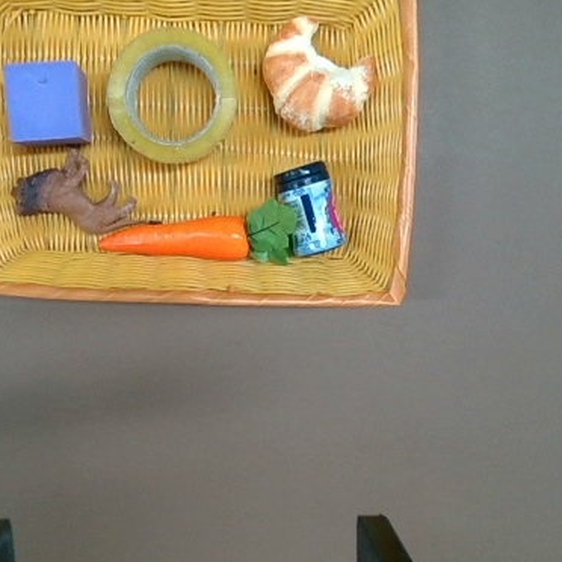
(1) Picture this frame reflected across its horizontal center line. On which side of the tape, right or left, does the croissant land?
Solution: right
(2) Would the claim 'the croissant sits to the left of the tape from the camera's view' be a mistake?
Solution: yes
